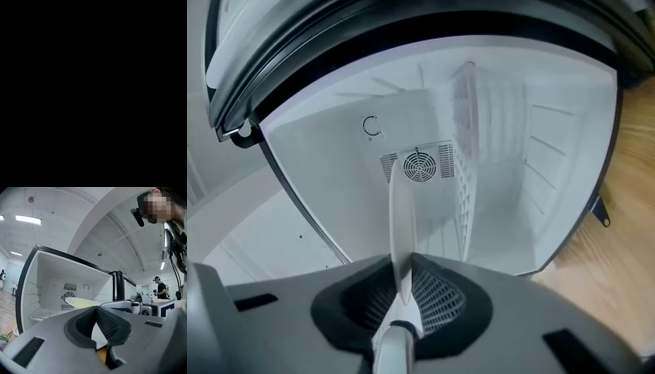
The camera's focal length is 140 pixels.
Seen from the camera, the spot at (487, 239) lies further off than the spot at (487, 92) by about nine centimetres.
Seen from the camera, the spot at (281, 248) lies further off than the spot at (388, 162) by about one hundred fifteen centimetres.
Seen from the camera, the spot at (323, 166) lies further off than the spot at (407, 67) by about ten centimetres.
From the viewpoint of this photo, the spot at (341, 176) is twenty-four centimetres away.
